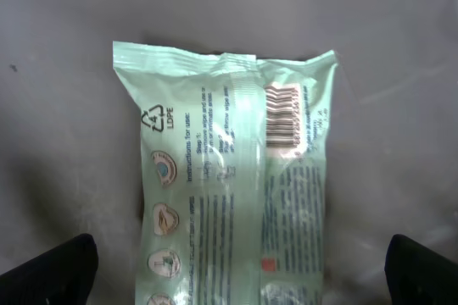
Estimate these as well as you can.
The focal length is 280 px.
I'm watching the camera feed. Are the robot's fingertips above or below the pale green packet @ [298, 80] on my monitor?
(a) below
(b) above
a
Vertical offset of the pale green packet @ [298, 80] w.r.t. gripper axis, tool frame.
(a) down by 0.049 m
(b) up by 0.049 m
b
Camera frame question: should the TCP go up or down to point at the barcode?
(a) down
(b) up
b
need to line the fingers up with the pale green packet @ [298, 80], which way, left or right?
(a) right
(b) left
a
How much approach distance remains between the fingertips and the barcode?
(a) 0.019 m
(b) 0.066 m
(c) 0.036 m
c
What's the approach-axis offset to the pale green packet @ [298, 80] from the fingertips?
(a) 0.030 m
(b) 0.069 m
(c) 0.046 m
c
